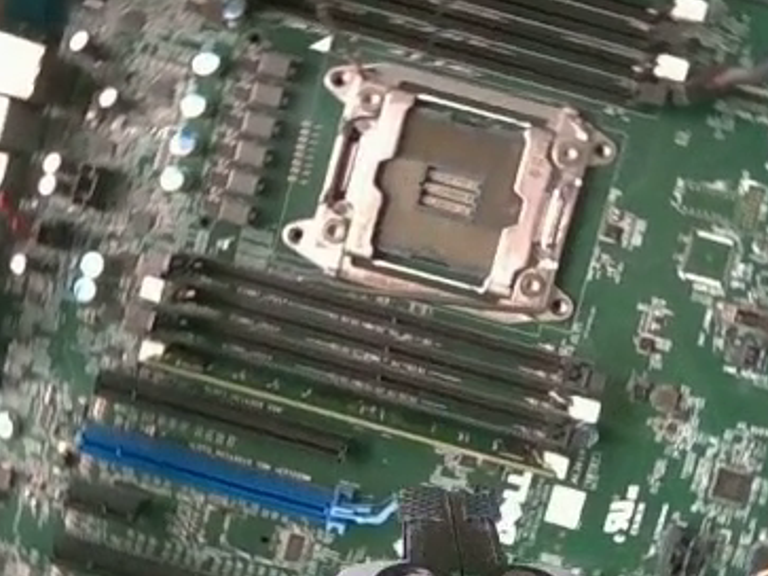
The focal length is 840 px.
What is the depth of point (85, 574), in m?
0.295
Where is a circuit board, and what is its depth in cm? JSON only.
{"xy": [381, 234], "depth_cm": 28.9}
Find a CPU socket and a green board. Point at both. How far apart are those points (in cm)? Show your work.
CPU socket: at (451, 187), depth ≈ 29.0 cm
Green board: at (697, 234), depth ≈ 28.9 cm
Gap across the image ≈ 8.7 cm
Depth gap = 29.0 - 28.9 = 0.1 cm
Straight-line distance = sqrt(gap across the image^2 + depth gap^2) = sqrt(8.7^2 + 0.1^2) = 8.7 cm
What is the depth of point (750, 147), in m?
0.289
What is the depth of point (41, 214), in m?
0.293
